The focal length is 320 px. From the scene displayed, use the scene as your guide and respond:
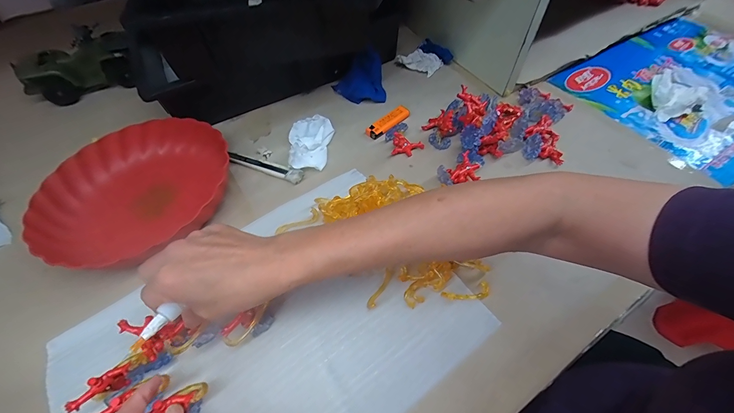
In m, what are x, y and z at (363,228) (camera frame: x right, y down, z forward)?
(-0.003, 0.018, 0.261)

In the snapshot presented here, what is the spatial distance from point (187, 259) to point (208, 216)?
0.18 m

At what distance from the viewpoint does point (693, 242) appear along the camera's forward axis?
19.2cm

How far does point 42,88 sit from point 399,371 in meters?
0.75

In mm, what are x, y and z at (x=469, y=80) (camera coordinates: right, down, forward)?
(188, -231, 580)

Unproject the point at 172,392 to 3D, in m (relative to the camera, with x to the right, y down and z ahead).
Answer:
(-0.193, 0.183, 0.312)

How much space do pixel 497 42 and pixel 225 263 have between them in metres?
0.53

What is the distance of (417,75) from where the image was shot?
598 millimetres

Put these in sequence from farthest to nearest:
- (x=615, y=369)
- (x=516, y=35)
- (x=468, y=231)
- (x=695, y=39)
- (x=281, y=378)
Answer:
(x=695, y=39) > (x=516, y=35) > (x=615, y=369) > (x=281, y=378) > (x=468, y=231)

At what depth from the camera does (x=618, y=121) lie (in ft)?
1.67

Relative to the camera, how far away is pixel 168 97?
1.529 ft

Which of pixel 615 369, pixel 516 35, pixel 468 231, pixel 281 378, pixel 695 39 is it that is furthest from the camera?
pixel 695 39

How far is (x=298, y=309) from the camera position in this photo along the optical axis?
13.65 inches

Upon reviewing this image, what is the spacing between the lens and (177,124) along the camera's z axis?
485 millimetres

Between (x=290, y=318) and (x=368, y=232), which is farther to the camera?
(x=290, y=318)

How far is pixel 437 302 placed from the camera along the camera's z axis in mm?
346

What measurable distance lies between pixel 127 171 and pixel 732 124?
94.3cm

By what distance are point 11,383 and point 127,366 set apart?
0.15 meters

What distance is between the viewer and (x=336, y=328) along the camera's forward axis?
0.33 m

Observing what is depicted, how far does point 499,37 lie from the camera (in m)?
0.51

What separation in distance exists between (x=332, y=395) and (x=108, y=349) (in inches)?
10.28

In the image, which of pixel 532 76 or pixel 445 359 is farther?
pixel 532 76

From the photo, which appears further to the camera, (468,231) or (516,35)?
(516,35)
